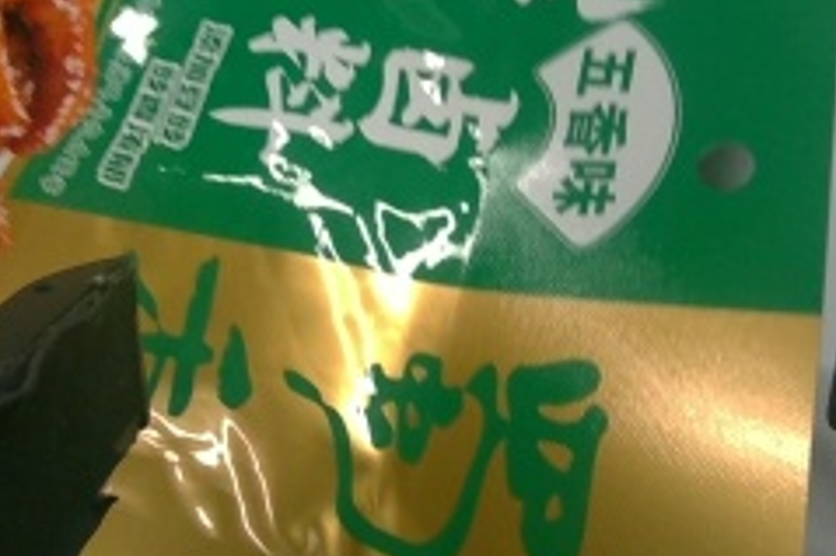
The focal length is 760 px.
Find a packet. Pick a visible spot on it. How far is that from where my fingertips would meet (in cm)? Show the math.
Where the fingertips would meet: pixel (481, 288), depth ≈ 11.2 cm
Packet: pixel (445, 152), depth ≈ 12.5 cm
Ahead = object depth − fingertip depth = 12.5 − 11.2 = 1.3 cm
Right of the fingertips ≈ -0.5 cm
Down from the fingertips ≈ -2.2 cm
Total distance = √(ahead² + right² + down²) = √(1.3² + (-0.5)² + (-2.2)²) = 2.6 cm
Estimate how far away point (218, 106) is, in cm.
13.5
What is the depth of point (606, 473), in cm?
9.6
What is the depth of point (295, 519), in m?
0.110
